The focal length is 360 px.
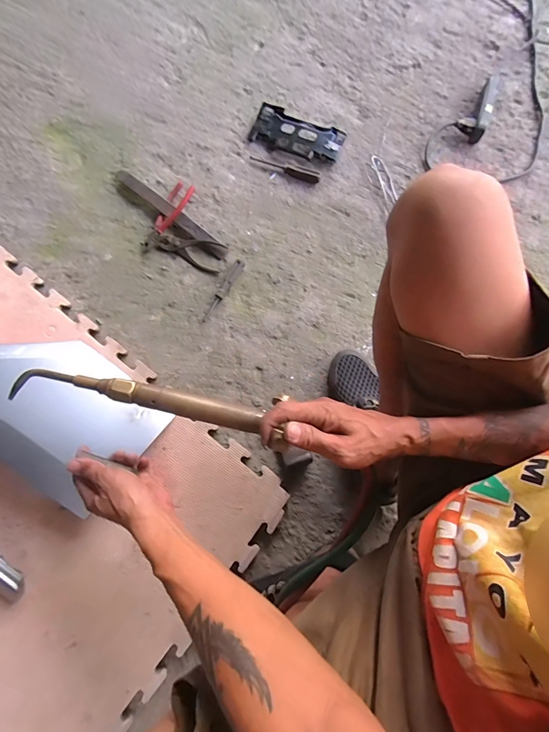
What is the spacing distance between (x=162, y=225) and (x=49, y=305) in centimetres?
28.5

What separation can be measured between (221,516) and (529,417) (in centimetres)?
48.6

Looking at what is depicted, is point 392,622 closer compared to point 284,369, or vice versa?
point 392,622

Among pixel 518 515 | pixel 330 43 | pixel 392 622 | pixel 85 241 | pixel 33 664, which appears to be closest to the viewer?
pixel 518 515

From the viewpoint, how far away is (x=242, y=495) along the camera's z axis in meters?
0.632

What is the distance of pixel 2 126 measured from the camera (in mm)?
830

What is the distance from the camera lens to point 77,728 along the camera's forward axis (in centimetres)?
54.8

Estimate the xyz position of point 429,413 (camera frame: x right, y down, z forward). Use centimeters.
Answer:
(17.4, 5.3, 40.0)

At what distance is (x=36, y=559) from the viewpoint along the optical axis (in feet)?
2.025

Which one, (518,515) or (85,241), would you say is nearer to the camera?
(518,515)

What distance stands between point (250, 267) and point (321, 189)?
9.46 inches

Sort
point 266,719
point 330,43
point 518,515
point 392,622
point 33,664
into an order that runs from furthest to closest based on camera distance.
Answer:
point 330,43 → point 33,664 → point 392,622 → point 518,515 → point 266,719

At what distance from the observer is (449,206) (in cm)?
32.3

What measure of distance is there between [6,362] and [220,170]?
58.4cm

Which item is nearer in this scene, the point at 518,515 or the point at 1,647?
the point at 518,515

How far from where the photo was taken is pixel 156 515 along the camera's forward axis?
39.2 cm

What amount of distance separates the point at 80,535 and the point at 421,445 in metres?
0.611

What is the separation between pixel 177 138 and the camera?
0.822 m

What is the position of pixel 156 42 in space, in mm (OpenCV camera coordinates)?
(-292, -799, 881)

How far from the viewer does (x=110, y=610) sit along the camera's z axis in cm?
60.3

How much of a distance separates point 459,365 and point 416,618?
25.3cm

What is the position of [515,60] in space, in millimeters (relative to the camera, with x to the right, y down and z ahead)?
(576, -730, 851)

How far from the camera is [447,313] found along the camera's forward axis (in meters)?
0.360
